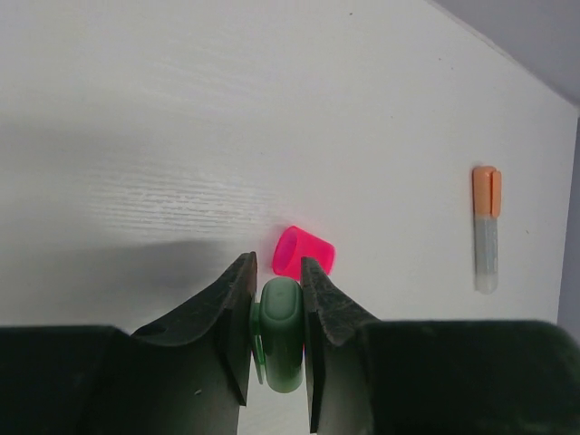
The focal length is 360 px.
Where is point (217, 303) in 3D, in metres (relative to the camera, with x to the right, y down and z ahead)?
(-0.020, 0.021, 0.092)

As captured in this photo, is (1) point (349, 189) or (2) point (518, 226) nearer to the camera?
(1) point (349, 189)

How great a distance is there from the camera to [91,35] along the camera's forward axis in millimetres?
128

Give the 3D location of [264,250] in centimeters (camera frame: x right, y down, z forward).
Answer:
(-1.5, 1.4, 18.2)

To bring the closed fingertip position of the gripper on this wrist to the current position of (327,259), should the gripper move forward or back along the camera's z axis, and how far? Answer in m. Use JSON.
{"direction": "forward", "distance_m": 0.045}

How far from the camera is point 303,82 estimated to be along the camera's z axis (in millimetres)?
188

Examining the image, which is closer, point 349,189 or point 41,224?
point 41,224

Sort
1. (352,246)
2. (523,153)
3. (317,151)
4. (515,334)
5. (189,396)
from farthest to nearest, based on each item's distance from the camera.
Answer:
(523,153), (352,246), (317,151), (189,396), (515,334)

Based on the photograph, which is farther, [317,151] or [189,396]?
[317,151]

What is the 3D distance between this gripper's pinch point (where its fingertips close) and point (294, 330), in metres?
0.043

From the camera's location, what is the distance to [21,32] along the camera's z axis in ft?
0.380

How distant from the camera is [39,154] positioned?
0.122m

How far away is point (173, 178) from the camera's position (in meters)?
0.151

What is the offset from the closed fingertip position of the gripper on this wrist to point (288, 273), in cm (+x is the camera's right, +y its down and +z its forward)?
(0.4, 1.0, 3.2)

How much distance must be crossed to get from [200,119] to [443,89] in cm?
20.1

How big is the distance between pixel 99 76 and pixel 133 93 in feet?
0.042

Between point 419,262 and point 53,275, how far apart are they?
0.761ft

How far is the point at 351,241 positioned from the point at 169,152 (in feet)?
0.399

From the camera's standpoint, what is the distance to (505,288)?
373mm

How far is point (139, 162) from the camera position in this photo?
142 mm

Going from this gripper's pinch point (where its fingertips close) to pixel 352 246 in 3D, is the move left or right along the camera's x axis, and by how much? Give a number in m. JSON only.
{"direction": "right", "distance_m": 0.043}

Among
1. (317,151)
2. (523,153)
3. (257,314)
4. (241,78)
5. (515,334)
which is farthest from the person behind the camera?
(523,153)

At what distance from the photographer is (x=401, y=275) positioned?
25.6 centimetres

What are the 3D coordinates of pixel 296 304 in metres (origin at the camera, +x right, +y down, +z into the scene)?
(0.001, 0.026, 0.114)

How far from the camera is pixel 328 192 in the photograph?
0.675 ft

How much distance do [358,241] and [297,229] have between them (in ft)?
0.183

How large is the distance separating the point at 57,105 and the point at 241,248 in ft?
0.308
